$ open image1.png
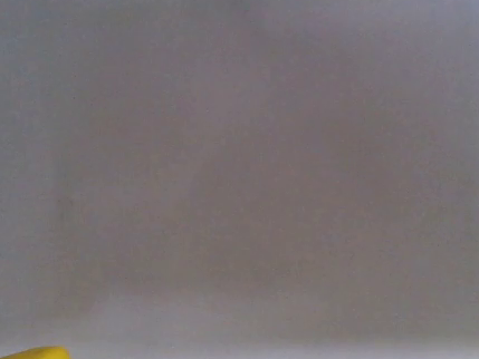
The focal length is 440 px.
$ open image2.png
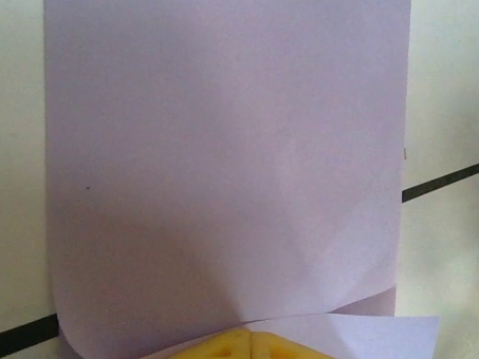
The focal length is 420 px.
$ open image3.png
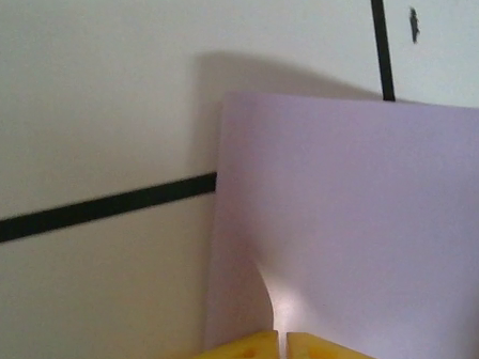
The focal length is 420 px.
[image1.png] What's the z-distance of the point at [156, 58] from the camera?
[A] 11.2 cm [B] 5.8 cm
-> A
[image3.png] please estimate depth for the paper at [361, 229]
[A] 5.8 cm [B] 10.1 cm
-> B
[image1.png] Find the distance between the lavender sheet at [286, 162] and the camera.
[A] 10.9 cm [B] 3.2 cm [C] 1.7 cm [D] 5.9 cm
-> A
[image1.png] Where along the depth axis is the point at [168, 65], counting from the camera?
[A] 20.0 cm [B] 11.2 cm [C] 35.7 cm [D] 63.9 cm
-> B
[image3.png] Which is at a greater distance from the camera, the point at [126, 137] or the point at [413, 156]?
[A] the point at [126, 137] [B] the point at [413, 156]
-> B
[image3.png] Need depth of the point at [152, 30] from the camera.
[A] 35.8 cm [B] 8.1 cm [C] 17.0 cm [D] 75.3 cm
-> B
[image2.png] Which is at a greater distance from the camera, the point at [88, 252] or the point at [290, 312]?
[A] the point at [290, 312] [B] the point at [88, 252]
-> A
